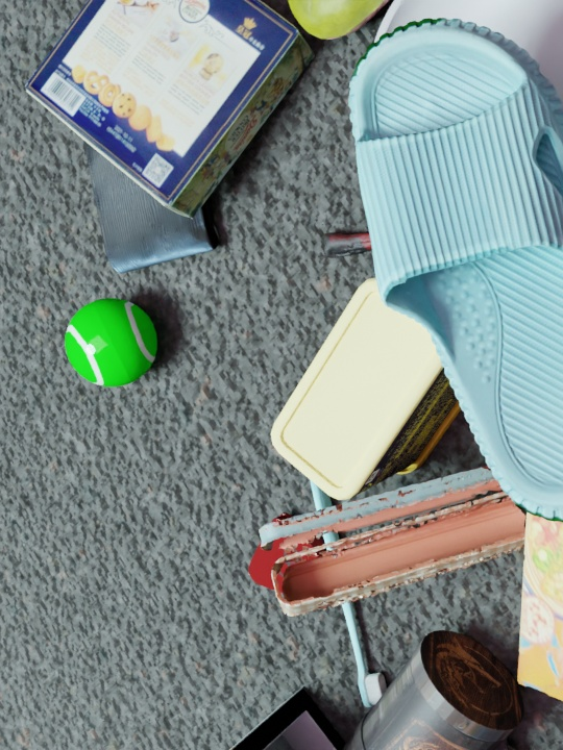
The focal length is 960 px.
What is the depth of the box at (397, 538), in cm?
59.3
